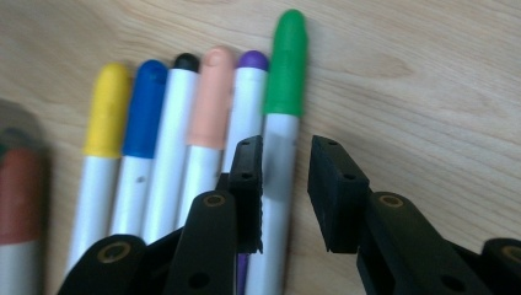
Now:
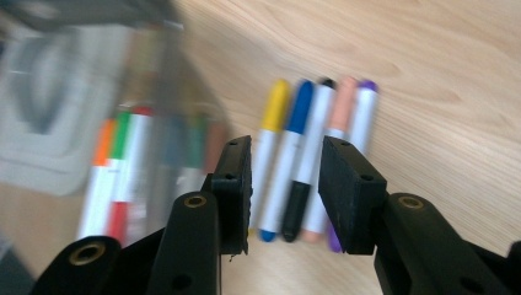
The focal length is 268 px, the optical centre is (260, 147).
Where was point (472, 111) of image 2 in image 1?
[432, 91]
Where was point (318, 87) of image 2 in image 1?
[172, 73]
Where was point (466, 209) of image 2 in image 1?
hidden
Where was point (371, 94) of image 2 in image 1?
[257, 76]
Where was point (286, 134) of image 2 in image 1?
[124, 161]
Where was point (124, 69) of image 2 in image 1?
out of view
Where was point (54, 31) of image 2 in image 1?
out of view
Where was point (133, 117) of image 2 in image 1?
out of view
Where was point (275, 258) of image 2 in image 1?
out of view
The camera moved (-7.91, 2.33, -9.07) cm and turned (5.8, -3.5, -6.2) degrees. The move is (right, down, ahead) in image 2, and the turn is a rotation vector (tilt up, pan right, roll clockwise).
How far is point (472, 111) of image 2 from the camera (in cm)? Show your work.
Same point in image 1: (432, 91)
Lens distortion: small
Corrected for the turn = (432, 91) rotated by (-5.8, 3.5, 6.2) degrees = (457, 137)
Disparity in y = 137 − 111 = 26 px
Pixels from centre = 137 − 147 = -10 px
Depth = (focal length × move down − pixels from centre × move ahead) / disparity = (268 × 2.33 − (-10) × (-9.07)) / 26 = (624.44 − 90.7) / 26 = 533.74 / 26 = 20.5 cm
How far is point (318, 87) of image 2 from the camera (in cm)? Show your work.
Same point in image 1: (172, 73)
Lens distortion: small
Corrected for the turn = (172, 73) rotated by (-5.8, 3.5, 6.2) degrees = (198, 95)
Disparity in x = 198 − 318 = -120 px
Pixels from centre = 198 − 260 = -62 px
Depth = (focal length × move right − pixels from centre × move ahead) / disparity = (268 × (-7.91) − (-62) × (-9.07)) / (-120) = (-2119.88 − 562.34) / (-120) = -2682.22 / (-120) = 22.4 cm
